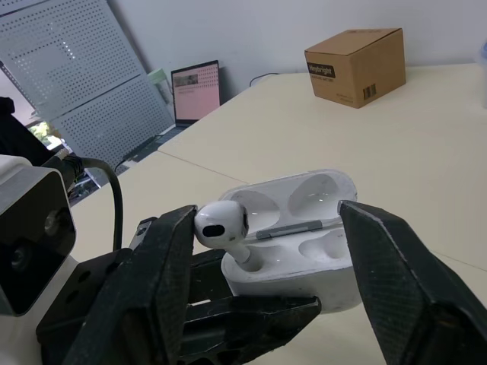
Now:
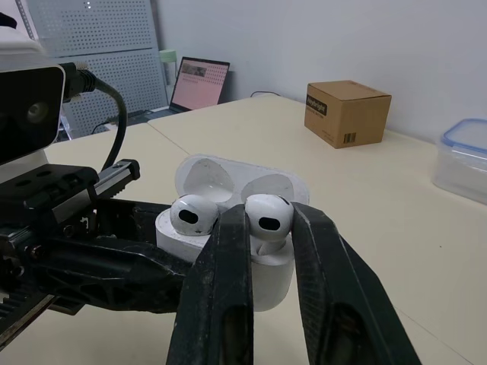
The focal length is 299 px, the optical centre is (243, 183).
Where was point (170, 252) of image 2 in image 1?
on the gripper
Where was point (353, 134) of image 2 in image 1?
[372, 86]
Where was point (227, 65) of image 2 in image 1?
[216, 62]
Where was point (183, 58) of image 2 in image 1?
[172, 73]
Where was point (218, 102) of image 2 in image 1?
[220, 103]
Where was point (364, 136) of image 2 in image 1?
[386, 83]
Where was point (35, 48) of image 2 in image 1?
moved
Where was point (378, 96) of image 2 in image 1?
[386, 34]
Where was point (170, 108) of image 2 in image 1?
[176, 125]
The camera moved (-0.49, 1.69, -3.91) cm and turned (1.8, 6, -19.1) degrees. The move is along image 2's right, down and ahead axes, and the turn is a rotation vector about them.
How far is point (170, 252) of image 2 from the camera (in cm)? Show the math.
In image 1: it moves with the camera, so can't triangulate
Depth by eye: about 10.3 cm
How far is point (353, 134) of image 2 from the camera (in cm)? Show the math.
In image 1: (372, 86)
Lens distortion: small
With the camera's turn undone = (372, 86) rotated by (-1.8, -6, 19.1) degrees = (358, 140)
Shift in y = 140 - 134 = 6 px, too small to triangulate
Depth by eye: about 55.3 cm
